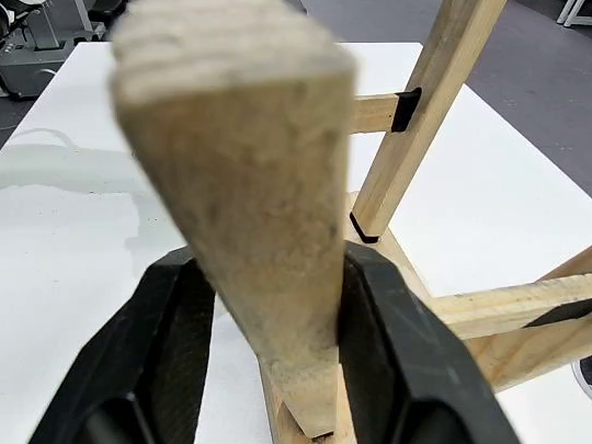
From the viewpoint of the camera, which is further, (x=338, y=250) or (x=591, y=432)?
(x=591, y=432)

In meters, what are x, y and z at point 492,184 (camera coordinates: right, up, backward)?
(0.233, 0.044, -0.412)

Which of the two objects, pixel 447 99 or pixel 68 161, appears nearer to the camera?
pixel 447 99

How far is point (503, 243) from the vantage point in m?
0.35

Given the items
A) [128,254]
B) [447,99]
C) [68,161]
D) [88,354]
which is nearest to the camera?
[88,354]

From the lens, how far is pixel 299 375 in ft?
0.31

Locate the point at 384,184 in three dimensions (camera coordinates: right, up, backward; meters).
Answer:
(0.065, 0.027, -0.250)

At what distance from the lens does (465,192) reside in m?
0.40

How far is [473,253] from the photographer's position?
33.5cm

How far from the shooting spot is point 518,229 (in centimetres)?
36.2

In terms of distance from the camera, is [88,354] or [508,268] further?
[508,268]

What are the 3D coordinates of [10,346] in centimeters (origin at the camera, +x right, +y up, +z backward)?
(-21.1, -9.2, -23.2)

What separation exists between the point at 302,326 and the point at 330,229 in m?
0.03

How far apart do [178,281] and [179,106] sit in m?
0.04

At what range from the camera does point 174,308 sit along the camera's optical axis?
0.206 feet

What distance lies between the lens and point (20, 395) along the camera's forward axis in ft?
0.69

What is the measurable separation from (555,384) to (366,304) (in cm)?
27.9

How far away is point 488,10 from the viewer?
16.6 centimetres

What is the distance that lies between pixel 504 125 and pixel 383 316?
55.4 centimetres

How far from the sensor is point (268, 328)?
7.2 cm

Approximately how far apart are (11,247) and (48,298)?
0.256 feet

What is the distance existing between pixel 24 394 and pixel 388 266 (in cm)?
26.8

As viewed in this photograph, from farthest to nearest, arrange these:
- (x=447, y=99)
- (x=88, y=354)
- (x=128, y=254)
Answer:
(x=128, y=254), (x=447, y=99), (x=88, y=354)
